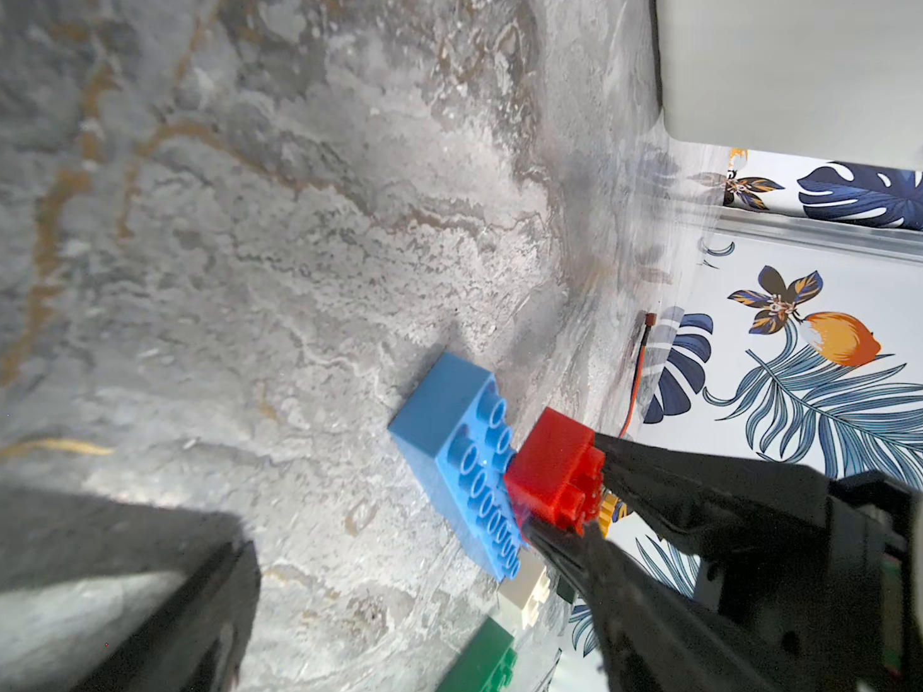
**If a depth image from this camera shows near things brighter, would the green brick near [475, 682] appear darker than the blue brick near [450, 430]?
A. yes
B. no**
A

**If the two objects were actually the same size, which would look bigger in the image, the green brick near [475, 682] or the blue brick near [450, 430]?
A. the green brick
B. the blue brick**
B

